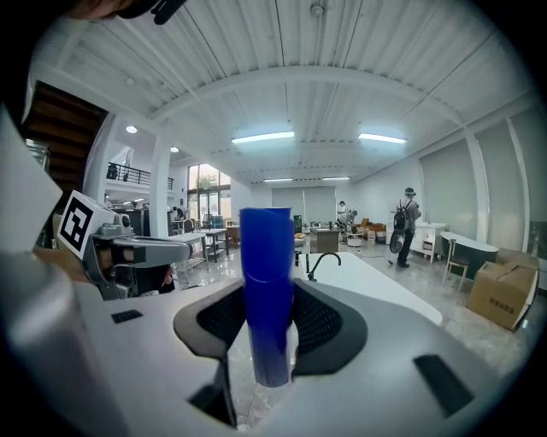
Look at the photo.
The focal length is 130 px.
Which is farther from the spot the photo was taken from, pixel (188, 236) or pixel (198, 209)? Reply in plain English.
Looking at pixel (188, 236) and pixel (198, 209), the one further back is pixel (198, 209).
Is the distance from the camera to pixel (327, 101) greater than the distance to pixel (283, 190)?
nope
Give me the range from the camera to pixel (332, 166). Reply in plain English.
Pixel (332, 166) has a depth from the camera of 4.42 m.
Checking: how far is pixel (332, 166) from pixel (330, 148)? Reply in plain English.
Pixel (330, 148) lies at a distance from pixel (332, 166) of about 1.80 m.
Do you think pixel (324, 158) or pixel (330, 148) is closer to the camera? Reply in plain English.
Weighing pixel (324, 158) against pixel (330, 148) for camera distance, the nearer is pixel (330, 148).
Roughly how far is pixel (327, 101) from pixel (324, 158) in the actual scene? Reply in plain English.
Pixel (324, 158) lies at a distance from pixel (327, 101) of about 2.35 m.
